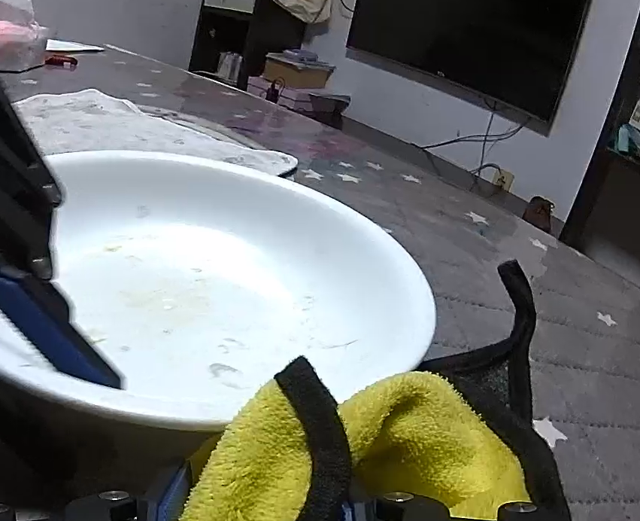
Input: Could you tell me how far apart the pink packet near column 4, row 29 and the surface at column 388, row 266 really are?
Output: 65.2 centimeters
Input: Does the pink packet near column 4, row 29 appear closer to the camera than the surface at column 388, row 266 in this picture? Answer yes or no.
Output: No
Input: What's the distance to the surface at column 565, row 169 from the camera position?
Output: About 215.1 centimeters from the camera.
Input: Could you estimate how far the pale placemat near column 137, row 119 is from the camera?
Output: Depth: 53.9 centimeters.
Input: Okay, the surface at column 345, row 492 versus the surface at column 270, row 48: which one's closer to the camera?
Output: Looks like the surface at column 345, row 492.
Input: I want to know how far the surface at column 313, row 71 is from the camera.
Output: About 255.8 centimeters.
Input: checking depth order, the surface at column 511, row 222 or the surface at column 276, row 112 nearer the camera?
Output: I'd say the surface at column 511, row 222.
